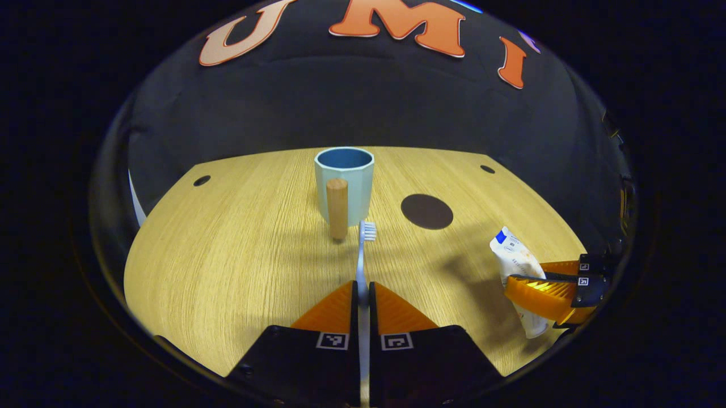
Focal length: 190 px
Question: ok so the white toothbrush at (x=362, y=281) and the wooden desktop at (x=239, y=255), which one is further away from the camera in this shot
Answer: the wooden desktop

Question: How far off is pixel (x=218, y=207) from whoever took this picture?
Answer: 0.317 m

Question: whats closer to the camera pixel (x=240, y=147) or pixel (x=445, y=330)
Answer: pixel (x=445, y=330)

Question: What's the z-distance of pixel (x=276, y=97) from the camera?
Answer: 0.338 m

Question: please estimate depth for pixel (x=306, y=128)
Answer: 0.424 m

Question: For this image, determine the depth of pixel (x=270, y=172).
Answer: 0.408 m

Question: Tell me how far into the scene pixel (x=248, y=231) sits, measured from the camera.
Answer: 0.279 m

Question: The white toothbrush at (x=362, y=281) from the wooden desktop at (x=239, y=255), distance?
Answer: 0.224 m

